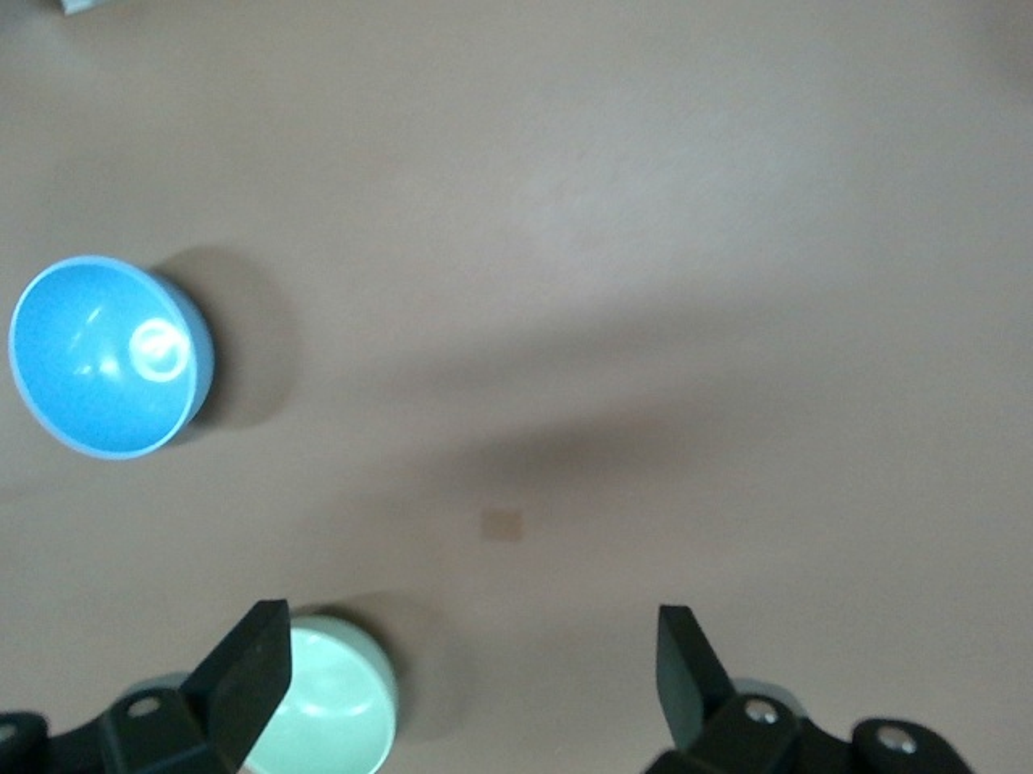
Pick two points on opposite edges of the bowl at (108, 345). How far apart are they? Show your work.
Real span: about 13.5 cm
Opposite edges: (14, 319), (203, 399)
Span in pixels = sqrt((203 - 14)^2 + (399 - 319)^2) = 205 px
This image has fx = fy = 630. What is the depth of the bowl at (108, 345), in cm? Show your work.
Depth = focal length * real span / span in pixels = 630 * 13.5 / 205 = 41.5 cm
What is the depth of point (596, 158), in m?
0.401
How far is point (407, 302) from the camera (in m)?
0.435
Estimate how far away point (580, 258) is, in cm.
41.4
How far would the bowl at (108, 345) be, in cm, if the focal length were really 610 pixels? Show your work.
Depth = focal length * real span / span in pixels = 610 * 13.5 / 205 = 40.2 cm
